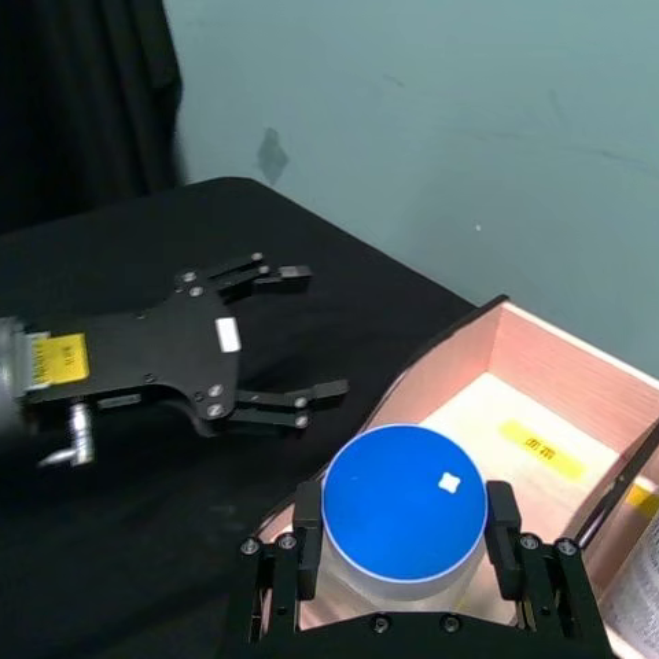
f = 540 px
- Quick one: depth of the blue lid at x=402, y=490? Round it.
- 0.15 metres
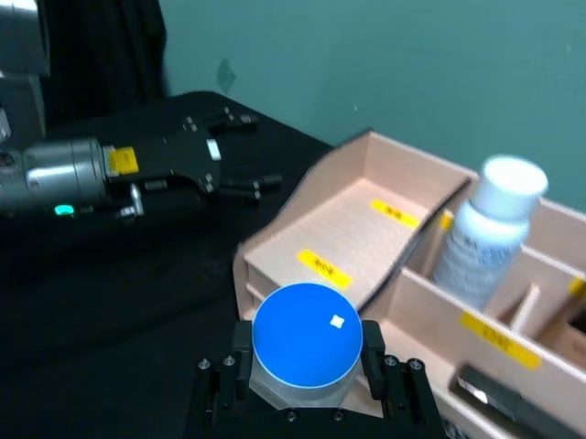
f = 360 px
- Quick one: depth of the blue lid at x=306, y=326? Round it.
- 0.16 metres
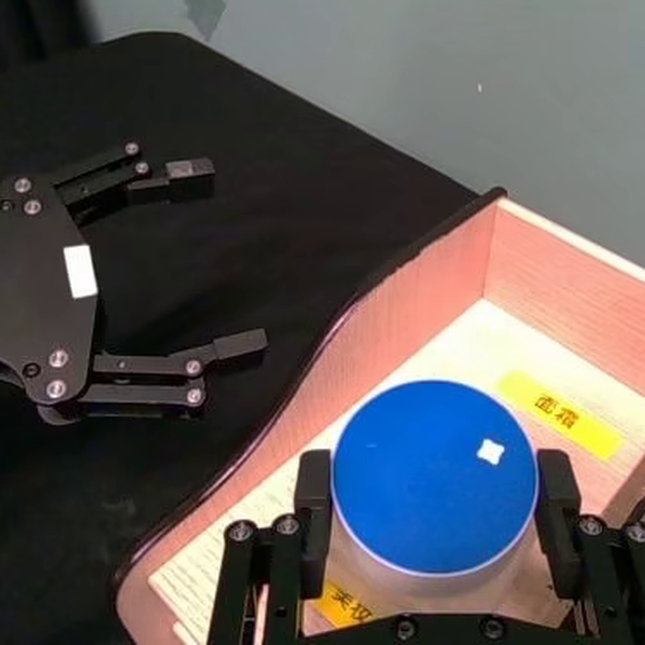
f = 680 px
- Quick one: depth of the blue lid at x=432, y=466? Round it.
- 0.15 metres
